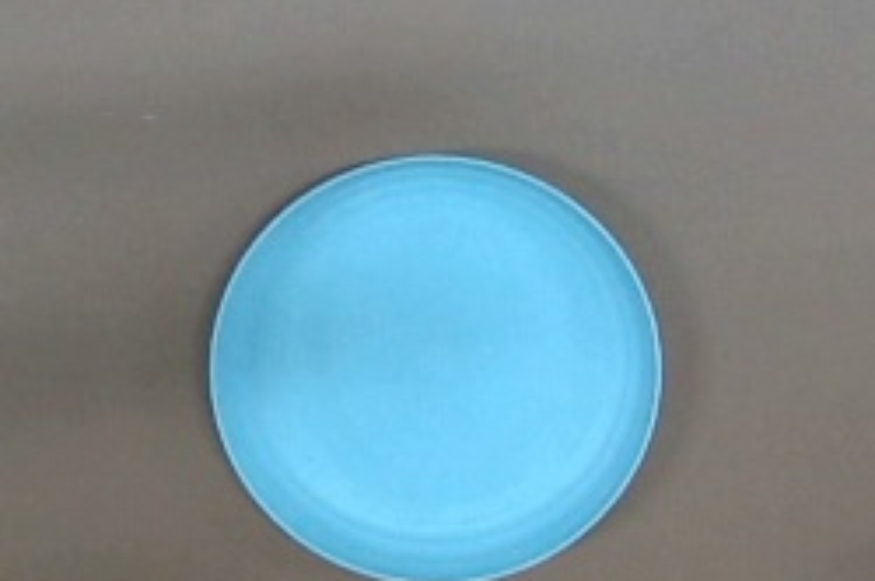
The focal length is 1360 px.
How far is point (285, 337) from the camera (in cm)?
61.8
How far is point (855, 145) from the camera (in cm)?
60.8
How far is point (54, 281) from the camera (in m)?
0.614
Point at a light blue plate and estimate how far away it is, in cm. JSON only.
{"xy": [439, 337], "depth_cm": 62.0}
